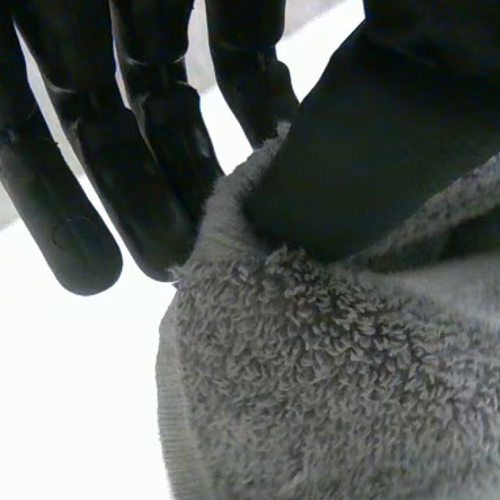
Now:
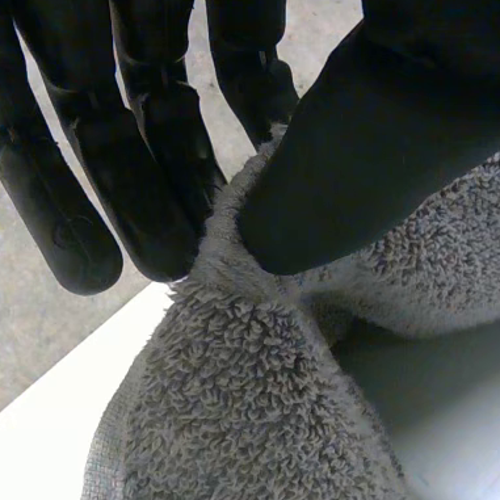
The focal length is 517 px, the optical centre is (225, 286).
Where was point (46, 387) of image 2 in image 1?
out of view
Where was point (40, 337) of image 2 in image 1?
out of view
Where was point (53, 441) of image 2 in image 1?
out of view
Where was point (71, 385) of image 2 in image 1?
out of view
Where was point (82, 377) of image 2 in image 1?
out of view
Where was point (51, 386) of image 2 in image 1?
out of view
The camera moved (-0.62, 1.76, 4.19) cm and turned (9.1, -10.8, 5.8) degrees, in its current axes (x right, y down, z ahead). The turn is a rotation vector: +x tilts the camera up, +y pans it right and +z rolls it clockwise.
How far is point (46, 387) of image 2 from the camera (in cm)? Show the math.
Match in image 1: out of view, so can't triangulate
Depth: about 60.6 cm
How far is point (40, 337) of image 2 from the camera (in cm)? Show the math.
Match in image 1: out of view, so can't triangulate
Depth: about 64.4 cm
